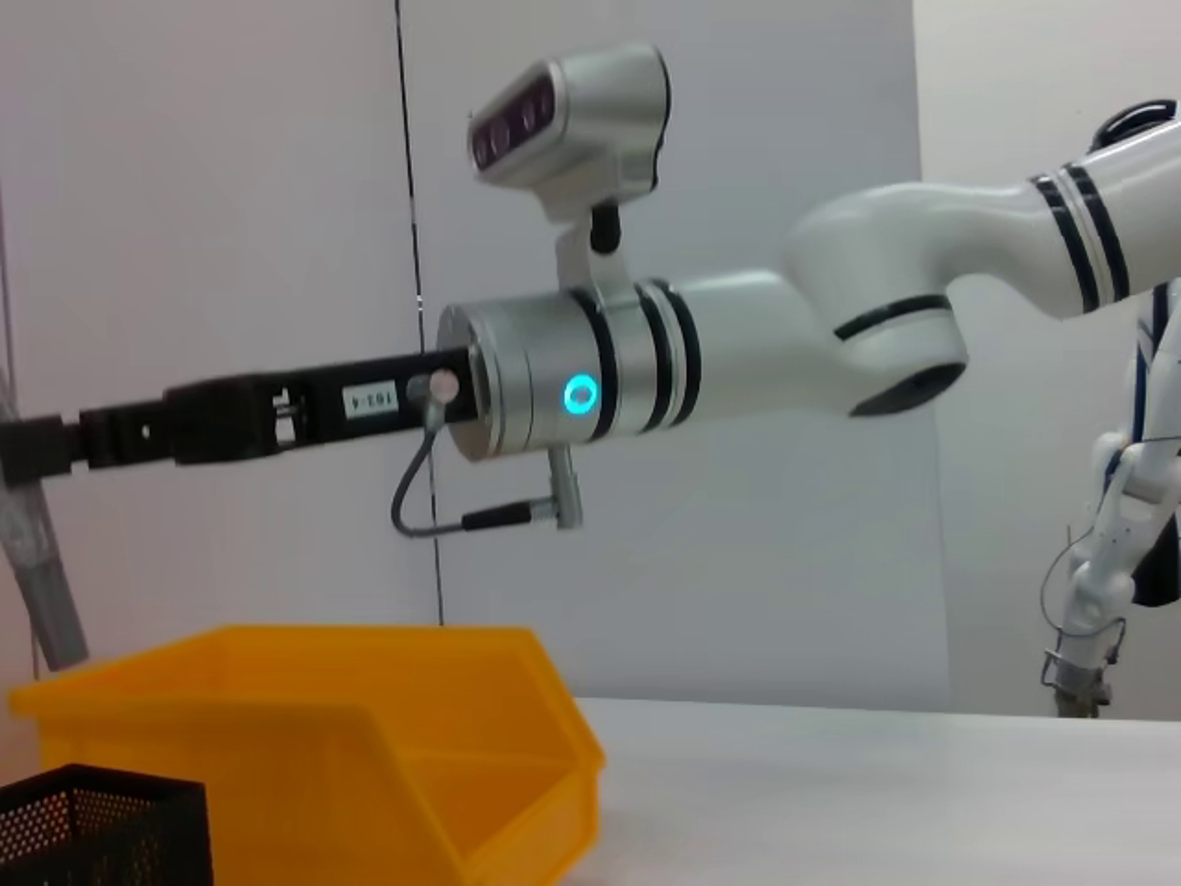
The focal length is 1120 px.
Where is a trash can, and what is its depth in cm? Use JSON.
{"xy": [368, 718], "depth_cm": 41.2}
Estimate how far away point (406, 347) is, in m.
0.913
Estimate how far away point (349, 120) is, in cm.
86.5
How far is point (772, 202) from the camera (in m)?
0.832
